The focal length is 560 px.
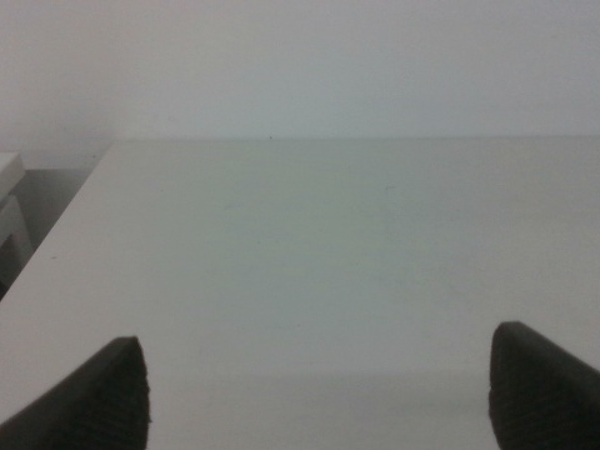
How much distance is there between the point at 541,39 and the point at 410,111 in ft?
0.482

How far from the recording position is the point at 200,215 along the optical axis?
48.1 centimetres

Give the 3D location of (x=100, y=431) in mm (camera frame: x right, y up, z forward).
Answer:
(-33, -34, 94)

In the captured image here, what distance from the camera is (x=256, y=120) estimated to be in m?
0.620

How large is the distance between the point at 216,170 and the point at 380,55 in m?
0.206

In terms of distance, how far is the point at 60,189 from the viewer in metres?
0.667

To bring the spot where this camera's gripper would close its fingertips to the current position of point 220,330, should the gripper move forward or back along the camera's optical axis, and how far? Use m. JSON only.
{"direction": "forward", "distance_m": 0.232}

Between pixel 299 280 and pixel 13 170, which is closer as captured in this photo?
pixel 299 280

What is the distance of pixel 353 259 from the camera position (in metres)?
0.417

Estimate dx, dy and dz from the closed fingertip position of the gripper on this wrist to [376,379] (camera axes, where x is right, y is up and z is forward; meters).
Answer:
(0.037, -0.057, 0.195)

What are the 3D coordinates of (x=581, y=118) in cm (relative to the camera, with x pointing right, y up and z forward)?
(30.7, 11.7, 61.4)

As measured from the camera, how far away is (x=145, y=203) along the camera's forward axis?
50.6 centimetres

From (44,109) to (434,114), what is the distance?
0.421m

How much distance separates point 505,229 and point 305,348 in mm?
207

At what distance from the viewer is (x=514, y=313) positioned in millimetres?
359

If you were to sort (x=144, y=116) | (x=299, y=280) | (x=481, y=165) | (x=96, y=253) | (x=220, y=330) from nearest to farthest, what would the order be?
(x=220, y=330) < (x=299, y=280) < (x=96, y=253) < (x=481, y=165) < (x=144, y=116)

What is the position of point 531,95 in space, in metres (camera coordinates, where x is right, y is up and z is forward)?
(0.247, 0.138, 0.602)

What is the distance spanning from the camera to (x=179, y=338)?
34.6 cm

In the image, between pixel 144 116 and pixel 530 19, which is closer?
pixel 530 19

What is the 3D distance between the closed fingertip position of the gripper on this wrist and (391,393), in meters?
0.200

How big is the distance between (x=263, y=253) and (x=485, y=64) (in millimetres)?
330

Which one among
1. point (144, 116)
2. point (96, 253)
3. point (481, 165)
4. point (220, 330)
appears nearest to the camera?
point (220, 330)

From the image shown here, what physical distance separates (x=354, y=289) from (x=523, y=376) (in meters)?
0.283

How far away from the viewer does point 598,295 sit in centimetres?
37.2

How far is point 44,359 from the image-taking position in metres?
0.334

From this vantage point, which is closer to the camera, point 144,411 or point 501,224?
point 144,411

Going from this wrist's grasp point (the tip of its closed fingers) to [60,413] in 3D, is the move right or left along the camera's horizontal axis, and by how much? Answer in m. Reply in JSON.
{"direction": "left", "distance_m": 0.042}
